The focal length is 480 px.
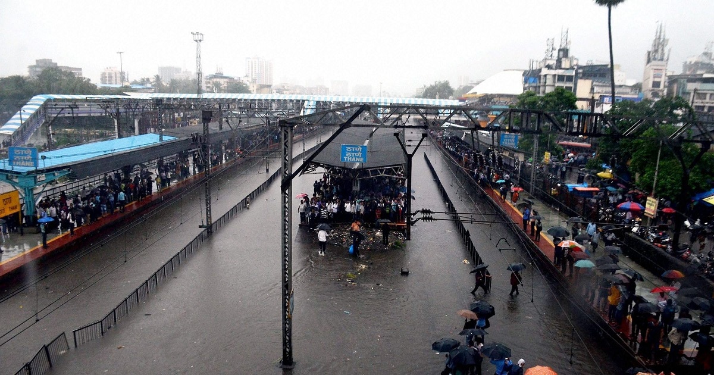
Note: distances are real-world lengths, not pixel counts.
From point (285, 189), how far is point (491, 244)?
466 inches

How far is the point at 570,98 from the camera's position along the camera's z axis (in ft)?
108

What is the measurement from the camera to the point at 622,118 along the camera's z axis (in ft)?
39.7

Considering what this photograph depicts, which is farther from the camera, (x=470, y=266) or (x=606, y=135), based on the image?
(x=470, y=266)

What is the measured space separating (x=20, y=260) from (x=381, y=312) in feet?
37.4

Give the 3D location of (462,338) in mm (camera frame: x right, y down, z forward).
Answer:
(2510, 3620, 11500)

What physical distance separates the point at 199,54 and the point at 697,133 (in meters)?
52.3

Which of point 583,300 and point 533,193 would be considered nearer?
point 583,300

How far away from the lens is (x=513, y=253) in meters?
18.4

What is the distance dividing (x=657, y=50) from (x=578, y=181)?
67079 millimetres

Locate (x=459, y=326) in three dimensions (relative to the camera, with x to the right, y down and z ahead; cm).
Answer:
(254, 343, 1188)

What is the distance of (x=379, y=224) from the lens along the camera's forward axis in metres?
19.7

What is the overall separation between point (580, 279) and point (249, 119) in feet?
136

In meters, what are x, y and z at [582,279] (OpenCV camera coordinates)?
(6.36, 2.59, 13.55)

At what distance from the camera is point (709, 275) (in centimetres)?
1302

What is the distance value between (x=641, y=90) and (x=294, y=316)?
82.4 metres

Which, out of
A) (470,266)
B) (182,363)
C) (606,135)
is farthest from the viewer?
(470,266)

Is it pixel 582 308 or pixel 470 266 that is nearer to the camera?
pixel 582 308

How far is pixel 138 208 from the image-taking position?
73.9 ft

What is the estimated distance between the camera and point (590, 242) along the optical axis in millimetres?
17094

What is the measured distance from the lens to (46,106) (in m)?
33.8

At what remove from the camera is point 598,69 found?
68.8 m

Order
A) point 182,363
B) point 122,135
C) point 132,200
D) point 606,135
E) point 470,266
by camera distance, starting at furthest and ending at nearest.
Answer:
point 122,135 → point 132,200 → point 470,266 → point 606,135 → point 182,363
